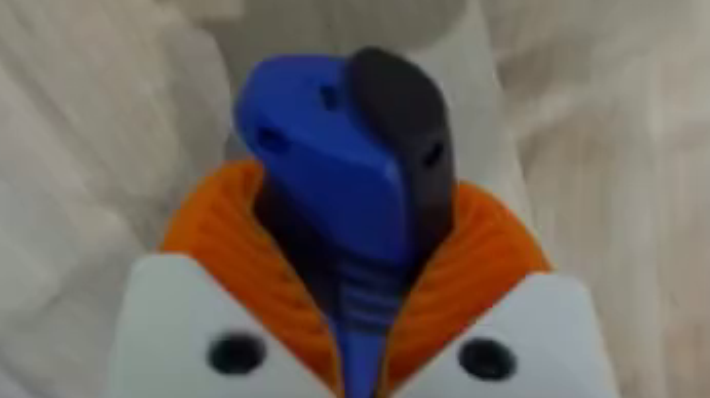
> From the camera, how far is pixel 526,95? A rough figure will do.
0.25 meters.
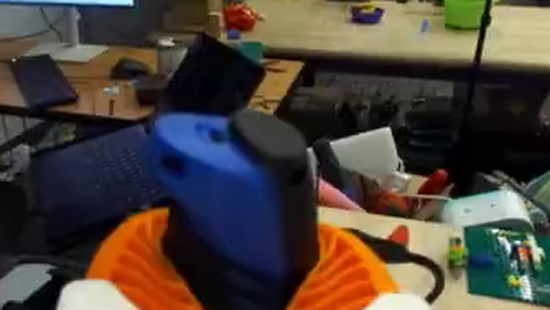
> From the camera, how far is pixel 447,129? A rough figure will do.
2.66 meters.
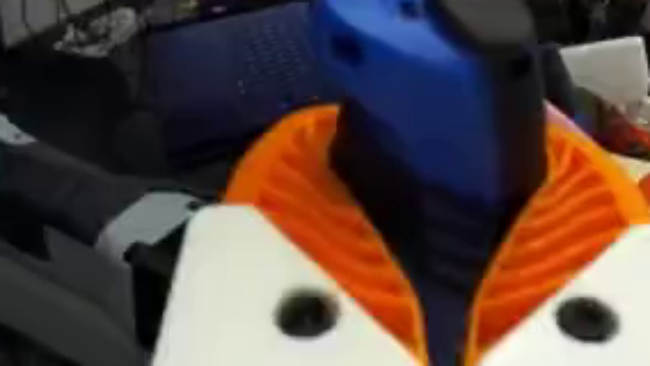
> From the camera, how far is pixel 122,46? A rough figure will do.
2.83 meters.
